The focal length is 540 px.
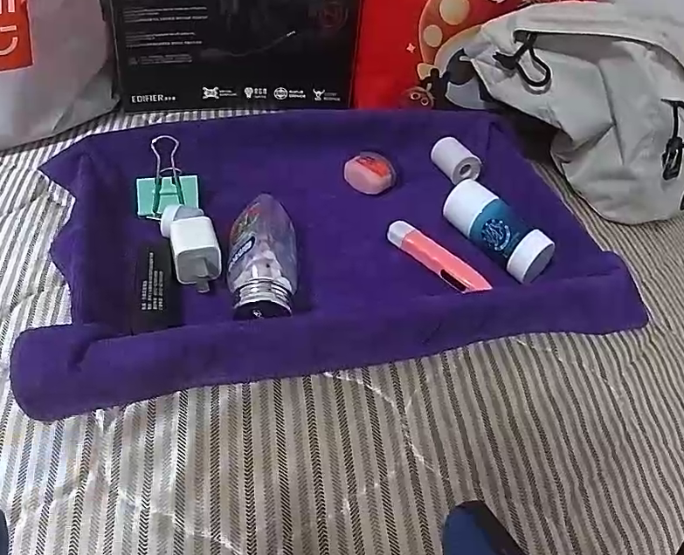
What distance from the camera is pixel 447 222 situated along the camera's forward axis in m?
0.385

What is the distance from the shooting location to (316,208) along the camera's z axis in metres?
0.373

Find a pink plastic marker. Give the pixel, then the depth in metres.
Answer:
(439, 256), 0.337 metres

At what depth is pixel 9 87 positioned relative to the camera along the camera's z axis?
0.341m

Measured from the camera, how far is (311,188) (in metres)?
0.388

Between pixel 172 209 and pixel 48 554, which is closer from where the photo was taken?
pixel 48 554

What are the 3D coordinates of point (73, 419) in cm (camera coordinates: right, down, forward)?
(-13.2, 6.9, 23.5)

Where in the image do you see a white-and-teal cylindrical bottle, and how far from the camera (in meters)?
(498, 228), 0.341 meters

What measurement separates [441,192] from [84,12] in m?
0.317

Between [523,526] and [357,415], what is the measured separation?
0.335 feet

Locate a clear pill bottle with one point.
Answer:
(263, 256)

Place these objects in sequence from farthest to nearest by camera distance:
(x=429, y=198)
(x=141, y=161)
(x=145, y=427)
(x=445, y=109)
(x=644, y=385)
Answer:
(x=445, y=109) → (x=429, y=198) → (x=141, y=161) → (x=644, y=385) → (x=145, y=427)

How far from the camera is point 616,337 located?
1.103 feet

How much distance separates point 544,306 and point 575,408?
0.062 meters

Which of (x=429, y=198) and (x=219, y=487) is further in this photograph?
(x=429, y=198)

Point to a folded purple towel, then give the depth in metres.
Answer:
(321, 322), 0.257 metres

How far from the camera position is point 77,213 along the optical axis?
293mm

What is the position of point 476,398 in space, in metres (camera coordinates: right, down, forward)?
(0.075, 0.063, 0.284)

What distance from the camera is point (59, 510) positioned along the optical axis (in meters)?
0.200

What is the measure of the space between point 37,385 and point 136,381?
0.047 metres

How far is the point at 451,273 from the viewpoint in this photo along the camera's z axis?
13.06 inches
